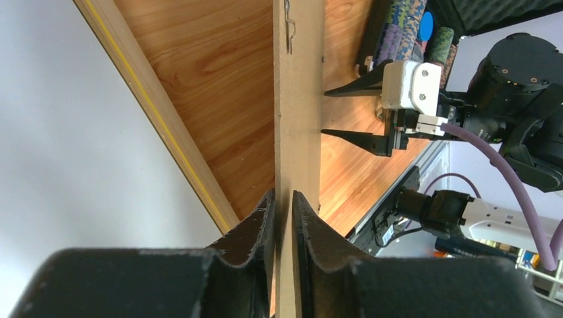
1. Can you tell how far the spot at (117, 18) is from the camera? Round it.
0.22 m
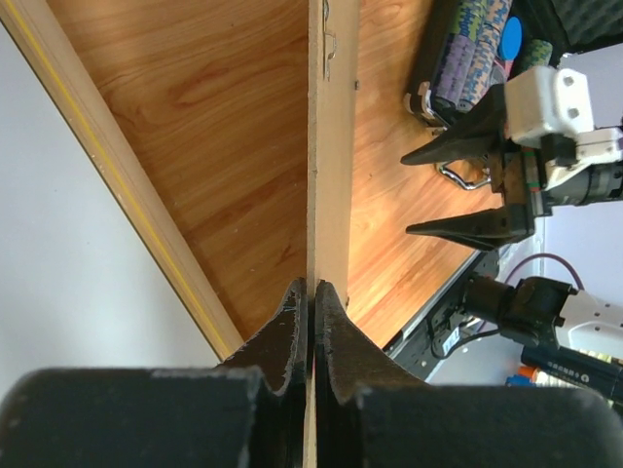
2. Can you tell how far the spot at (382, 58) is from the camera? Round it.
0.41 m
